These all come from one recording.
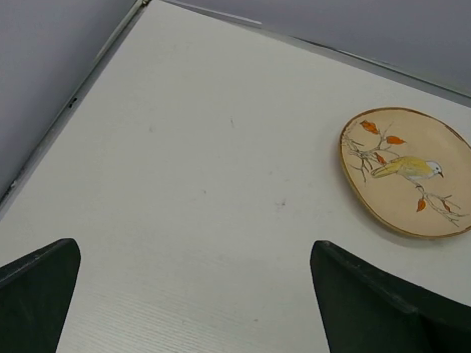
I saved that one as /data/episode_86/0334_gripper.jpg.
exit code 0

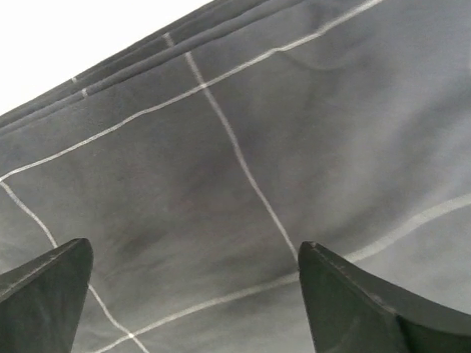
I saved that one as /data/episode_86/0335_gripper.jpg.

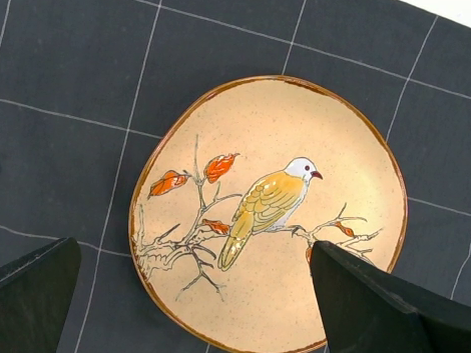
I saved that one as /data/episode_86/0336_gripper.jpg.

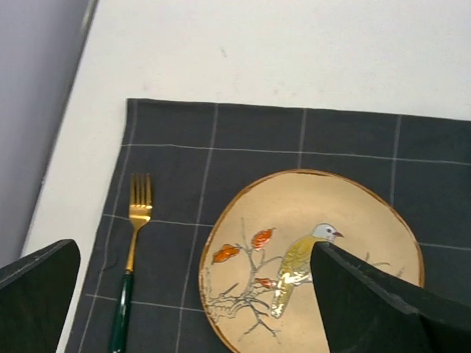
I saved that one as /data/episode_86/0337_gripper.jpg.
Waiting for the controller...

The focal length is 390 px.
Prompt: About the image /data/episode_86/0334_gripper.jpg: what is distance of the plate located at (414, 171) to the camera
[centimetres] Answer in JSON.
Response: {"answer_cm": 52.6}

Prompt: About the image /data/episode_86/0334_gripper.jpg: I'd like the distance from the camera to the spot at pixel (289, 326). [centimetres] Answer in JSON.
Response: {"answer_cm": 39.3}

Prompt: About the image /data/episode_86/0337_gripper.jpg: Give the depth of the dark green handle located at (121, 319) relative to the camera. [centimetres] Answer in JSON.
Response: {"answer_cm": 37.1}

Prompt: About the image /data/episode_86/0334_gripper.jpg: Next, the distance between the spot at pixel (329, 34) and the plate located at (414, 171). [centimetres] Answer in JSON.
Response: {"answer_cm": 26.3}

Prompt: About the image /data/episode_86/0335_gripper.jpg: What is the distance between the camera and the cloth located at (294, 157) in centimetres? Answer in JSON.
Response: {"answer_cm": 15.6}

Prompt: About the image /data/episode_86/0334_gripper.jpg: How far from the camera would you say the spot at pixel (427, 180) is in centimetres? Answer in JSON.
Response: {"answer_cm": 52.1}

